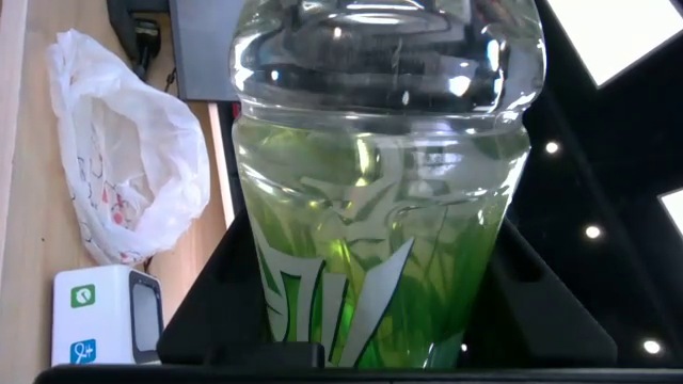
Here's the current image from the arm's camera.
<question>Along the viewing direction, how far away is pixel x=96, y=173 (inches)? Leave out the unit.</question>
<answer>18.8</answer>
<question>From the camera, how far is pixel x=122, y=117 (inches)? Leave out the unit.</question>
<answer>22.3</answer>
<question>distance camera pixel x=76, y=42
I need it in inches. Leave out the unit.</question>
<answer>15.4</answer>
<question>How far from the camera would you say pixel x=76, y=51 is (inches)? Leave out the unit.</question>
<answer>15.4</answer>
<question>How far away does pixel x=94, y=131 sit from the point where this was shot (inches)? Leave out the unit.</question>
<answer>19.6</answer>
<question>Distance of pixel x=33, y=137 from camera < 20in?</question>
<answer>yes</answer>
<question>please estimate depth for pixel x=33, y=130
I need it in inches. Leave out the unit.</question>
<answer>12.6</answer>
